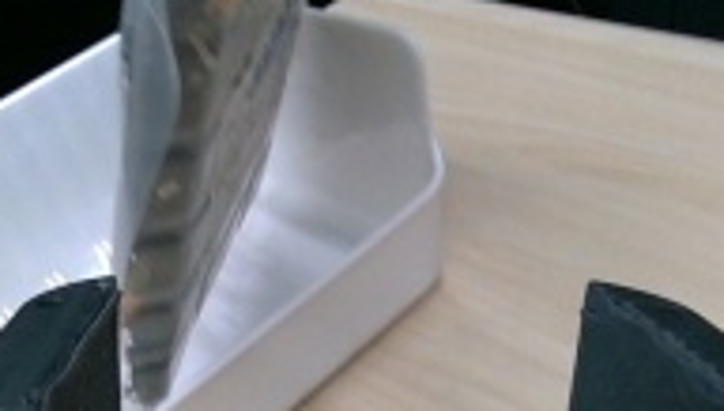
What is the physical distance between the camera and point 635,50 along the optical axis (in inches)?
16.56

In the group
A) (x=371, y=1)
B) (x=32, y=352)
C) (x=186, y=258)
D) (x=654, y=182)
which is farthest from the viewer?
(x=371, y=1)

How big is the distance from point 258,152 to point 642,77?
21.5 cm

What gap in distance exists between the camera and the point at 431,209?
0.283 m

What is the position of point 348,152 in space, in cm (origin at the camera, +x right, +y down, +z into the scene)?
(-0.6, -2.1, 33.0)

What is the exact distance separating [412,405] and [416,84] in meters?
0.109

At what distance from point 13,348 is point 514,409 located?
0.206m

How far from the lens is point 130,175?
0.175 metres

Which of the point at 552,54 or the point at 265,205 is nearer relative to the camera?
the point at 265,205

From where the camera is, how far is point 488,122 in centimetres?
39.4

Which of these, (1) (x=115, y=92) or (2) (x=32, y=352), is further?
(1) (x=115, y=92)

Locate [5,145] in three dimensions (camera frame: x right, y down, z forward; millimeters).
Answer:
(-142, -24, 315)

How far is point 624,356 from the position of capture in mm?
92

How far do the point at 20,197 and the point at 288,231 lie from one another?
4.45 inches

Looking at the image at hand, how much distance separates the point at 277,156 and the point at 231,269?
5.4 cm

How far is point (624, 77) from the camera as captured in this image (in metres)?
0.402

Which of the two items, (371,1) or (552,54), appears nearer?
(552,54)

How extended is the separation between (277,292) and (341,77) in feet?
0.289

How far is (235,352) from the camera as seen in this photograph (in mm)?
236

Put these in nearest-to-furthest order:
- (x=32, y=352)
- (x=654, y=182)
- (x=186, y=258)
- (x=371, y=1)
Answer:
(x=32, y=352), (x=186, y=258), (x=654, y=182), (x=371, y=1)

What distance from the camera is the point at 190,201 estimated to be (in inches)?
7.52

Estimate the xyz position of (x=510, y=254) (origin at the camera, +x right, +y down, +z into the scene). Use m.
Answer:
(0.055, 0.019, 0.320)

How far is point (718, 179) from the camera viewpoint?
333mm
